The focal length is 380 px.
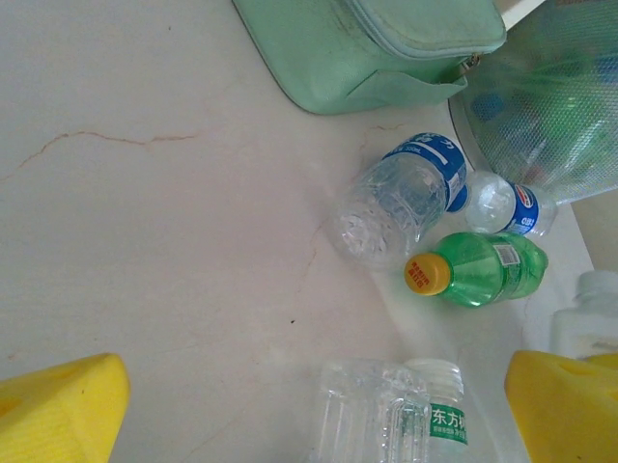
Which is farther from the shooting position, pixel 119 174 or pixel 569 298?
pixel 569 298

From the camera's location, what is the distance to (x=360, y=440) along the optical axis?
17.6cm

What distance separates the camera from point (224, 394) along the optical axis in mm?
194

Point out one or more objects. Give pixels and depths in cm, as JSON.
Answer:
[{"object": "mint-green case", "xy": [377, 49], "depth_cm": 24.3}]

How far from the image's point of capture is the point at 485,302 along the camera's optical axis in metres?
0.29

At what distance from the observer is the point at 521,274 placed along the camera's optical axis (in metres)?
0.30

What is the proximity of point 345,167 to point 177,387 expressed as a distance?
0.657 ft

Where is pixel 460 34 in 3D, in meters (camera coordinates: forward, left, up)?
(0.311, -0.124, 0.163)

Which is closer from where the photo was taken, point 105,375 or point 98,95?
point 105,375

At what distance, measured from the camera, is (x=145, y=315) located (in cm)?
18.3

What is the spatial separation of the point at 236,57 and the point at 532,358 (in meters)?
0.27

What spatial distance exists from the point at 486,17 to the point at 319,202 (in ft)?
0.85

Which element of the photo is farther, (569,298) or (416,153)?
(569,298)

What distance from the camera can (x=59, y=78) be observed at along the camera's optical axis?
19.4 centimetres

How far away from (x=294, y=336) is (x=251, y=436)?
5.9 centimetres

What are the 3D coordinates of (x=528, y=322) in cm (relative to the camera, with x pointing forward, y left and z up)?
(40.8, -23.7, -9.9)

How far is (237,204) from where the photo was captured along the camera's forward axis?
235mm

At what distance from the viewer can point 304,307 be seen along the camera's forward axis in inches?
9.46
